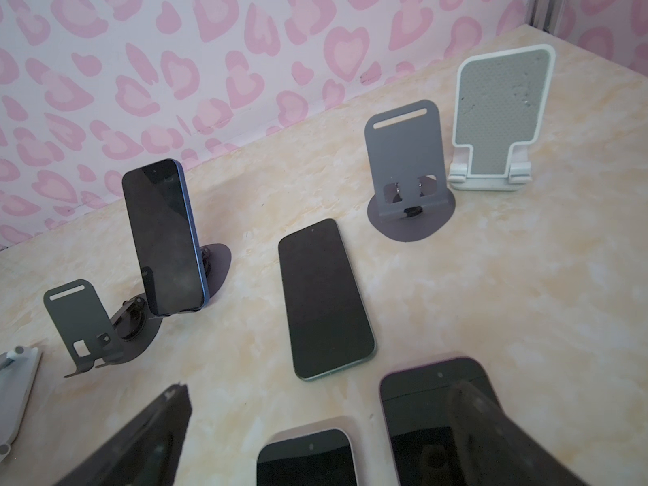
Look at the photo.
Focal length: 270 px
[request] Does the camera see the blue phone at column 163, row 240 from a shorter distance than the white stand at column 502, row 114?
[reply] No
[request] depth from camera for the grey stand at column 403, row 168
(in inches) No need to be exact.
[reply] 9 inches
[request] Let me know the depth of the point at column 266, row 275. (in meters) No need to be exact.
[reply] 0.30 meters
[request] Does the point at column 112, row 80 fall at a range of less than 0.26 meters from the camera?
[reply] No
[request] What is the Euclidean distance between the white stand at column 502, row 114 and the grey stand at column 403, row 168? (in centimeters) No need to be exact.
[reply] 10 centimeters
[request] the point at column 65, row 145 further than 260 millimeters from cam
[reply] Yes
